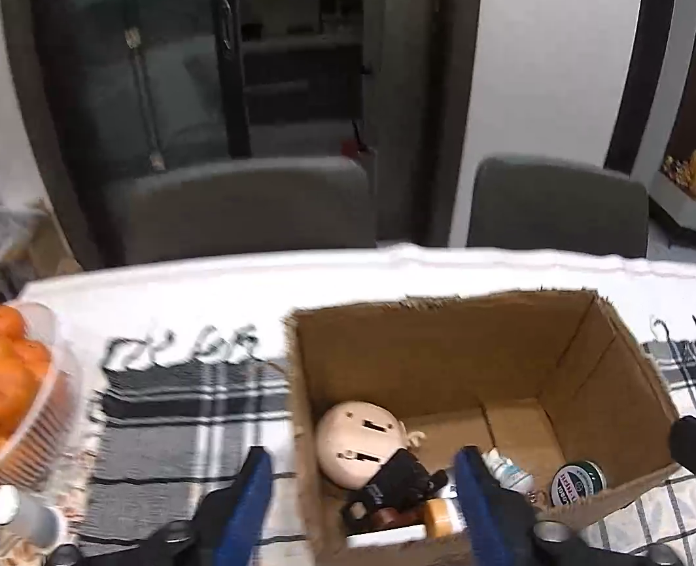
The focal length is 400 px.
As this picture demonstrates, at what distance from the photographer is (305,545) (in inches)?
10.41

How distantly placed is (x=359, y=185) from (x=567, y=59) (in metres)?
1.09

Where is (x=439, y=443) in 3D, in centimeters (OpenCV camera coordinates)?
(8.1, 13.9, 32.6)

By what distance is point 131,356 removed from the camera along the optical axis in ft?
1.38

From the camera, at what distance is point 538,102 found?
1.17 metres

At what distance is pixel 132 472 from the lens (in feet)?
1.01

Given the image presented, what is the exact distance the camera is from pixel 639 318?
45.9 centimetres

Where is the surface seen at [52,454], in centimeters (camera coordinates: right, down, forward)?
(-31.1, 15.9, 30.4)

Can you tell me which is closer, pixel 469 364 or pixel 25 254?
pixel 469 364

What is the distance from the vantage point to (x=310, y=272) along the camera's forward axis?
527 mm

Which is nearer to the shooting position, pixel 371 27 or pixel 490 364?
pixel 490 364

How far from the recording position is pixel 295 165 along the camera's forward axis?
1.771 feet

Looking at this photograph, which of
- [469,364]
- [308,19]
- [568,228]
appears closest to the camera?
[469,364]

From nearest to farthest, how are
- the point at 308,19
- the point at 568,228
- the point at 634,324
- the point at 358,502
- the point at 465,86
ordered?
1. the point at 358,502
2. the point at 634,324
3. the point at 568,228
4. the point at 465,86
5. the point at 308,19

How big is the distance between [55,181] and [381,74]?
4.292ft

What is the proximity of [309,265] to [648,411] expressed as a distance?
0.43 m

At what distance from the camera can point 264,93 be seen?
288.1 cm

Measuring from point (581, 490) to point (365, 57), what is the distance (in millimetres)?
1454

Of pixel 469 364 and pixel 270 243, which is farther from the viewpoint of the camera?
pixel 270 243

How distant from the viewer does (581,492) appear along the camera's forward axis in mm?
242

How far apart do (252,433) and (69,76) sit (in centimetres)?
152.3

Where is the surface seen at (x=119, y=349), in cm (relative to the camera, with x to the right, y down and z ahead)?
(-27.8, 7.0, 42.7)

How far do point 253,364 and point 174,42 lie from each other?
48.72 inches
